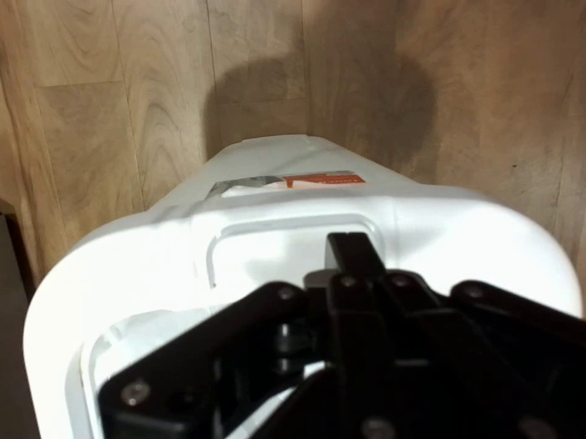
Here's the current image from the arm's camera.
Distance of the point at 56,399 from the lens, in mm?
238
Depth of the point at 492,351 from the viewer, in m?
0.093
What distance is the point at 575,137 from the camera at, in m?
0.814
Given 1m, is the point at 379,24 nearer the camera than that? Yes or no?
Yes
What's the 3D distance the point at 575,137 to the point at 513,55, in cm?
18.9
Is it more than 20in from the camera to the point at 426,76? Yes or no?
Yes
